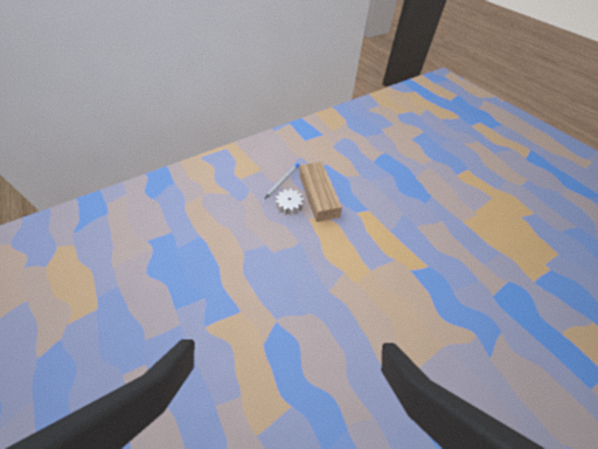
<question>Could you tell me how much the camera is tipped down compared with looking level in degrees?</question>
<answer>53 degrees</answer>
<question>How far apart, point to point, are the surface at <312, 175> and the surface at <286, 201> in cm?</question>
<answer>7 cm</answer>
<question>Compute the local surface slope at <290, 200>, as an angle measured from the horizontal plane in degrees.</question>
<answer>0 degrees</answer>
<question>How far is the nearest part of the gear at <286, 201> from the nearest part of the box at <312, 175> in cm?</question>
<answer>1 cm</answer>
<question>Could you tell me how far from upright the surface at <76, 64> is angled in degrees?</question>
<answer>0 degrees</answer>
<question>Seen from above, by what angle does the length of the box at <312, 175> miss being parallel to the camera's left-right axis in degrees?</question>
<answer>75 degrees</answer>
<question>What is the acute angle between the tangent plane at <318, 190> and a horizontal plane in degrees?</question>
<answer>1 degree</answer>
